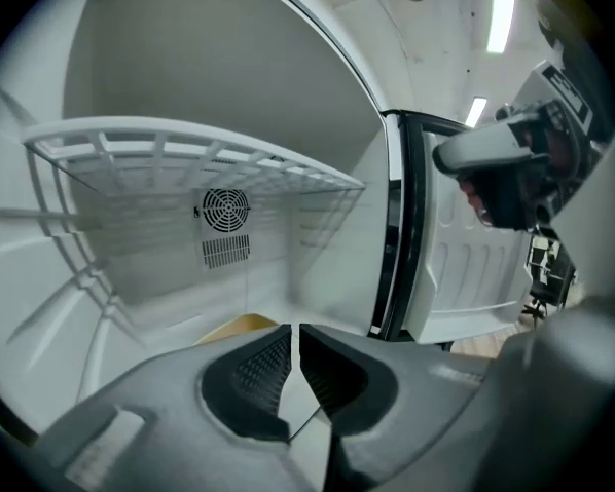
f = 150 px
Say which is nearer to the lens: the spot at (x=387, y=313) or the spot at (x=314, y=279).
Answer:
spot at (x=387, y=313)
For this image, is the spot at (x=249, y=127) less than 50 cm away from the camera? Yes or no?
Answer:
yes
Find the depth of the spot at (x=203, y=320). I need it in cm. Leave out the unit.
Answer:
22.9
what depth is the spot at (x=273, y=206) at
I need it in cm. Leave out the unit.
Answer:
32.4
